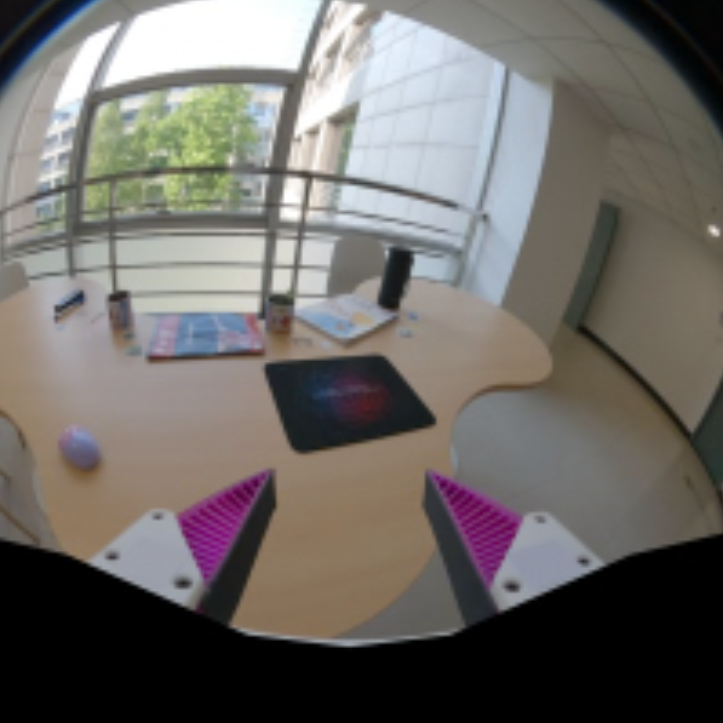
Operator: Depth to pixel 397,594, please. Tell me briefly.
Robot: Along the camera's viewing axis, pixel 397,594 is 31.7 cm out.
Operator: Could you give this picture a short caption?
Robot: An open two-jawed gripper faces a curvy wooden table by a big, sunlit window.
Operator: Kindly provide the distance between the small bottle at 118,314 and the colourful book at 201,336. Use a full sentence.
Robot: The Euclidean distance from the small bottle at 118,314 to the colourful book at 201,336 measures 24.8 cm.
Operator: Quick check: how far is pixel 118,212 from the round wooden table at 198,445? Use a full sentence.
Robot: The vector from pixel 118,212 to the round wooden table at 198,445 has a length of 194.6 cm.
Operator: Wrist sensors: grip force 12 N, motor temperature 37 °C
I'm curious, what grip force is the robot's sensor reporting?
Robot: The sensor reports a grip force of 12 N.
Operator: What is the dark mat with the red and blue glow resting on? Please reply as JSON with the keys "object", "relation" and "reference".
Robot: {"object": "dark mat", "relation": "on", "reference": "wooden table"}
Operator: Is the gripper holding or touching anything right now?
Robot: No, nothing
